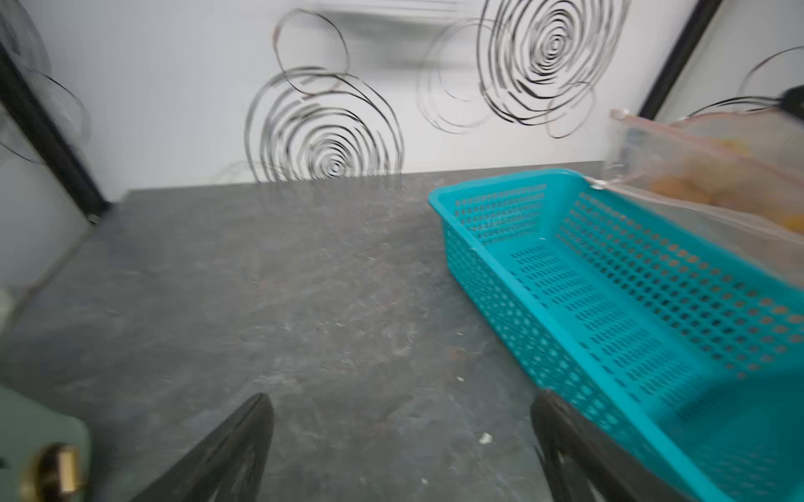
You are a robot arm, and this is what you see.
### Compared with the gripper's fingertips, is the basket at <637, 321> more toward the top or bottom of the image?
top

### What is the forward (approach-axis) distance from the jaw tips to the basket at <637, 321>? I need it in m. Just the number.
0.220

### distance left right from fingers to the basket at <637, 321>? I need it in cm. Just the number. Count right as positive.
+30.5

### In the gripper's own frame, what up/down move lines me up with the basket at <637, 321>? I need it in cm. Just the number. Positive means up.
-14.6

